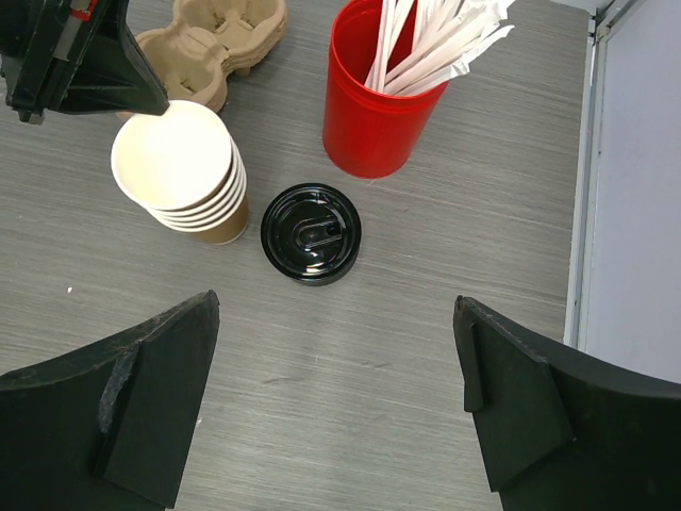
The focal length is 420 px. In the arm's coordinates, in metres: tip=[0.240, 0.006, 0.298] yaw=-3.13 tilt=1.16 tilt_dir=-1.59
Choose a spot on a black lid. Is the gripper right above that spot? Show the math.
Black lid: pixel (311, 229)
Going straight down, the gripper lands at: (316, 350)
Error right in the image ≈ -0.009 m
Error up in the image ≈ 0.106 m
Image right, in the arm's axes = (cos(yaw), sin(yaw)) = (cos(-3.13), sin(-3.13)) = (-1.000, -0.012)
Image up, in the arm's axes = (-sin(yaw), cos(yaw)) = (0.012, -1.000)
Move = error right × image right + error up × image up = -0.009 × (-1.000, -0.012) + 0.106 × (0.012, -1.000) = (0.010, -0.106) m
New position = tip + move = (0.240, 0.006) + (0.010, -0.106) = (0.250, -0.100) m
Distance to move = √(0.010² + (-0.106)²) = 0.106 m
Lined up (within 0.02 m)? 0.106 ≥ 0.02, so no
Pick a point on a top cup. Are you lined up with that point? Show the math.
Top cup: pixel (171, 159)
Going straight down, the gripper lands at: (316, 350)
Error right in the image ≈ -0.116 m
Error up in the image ≈ 0.132 m
Image right, in the arm's axes = (cos(yaw), sin(yaw)) = (cos(-3.13), sin(-3.13)) = (-1.000, -0.012)
Image up, in the arm's axes = (-sin(yaw), cos(yaw)) = (0.012, -1.000)
Move = error right × image right + error up × image up = -0.116 × (-1.000, -0.012) + 0.132 × (0.012, -1.000) = (0.118, -0.131) m
New position = tip + move = (0.240, 0.006) + (0.118, -0.131) = (0.358, -0.125) m
Distance to move = √(0.118² + (-0.131)²) = 0.176 m
Lined up (within 0.02 m)? 0.176 ≥ 0.02, so no
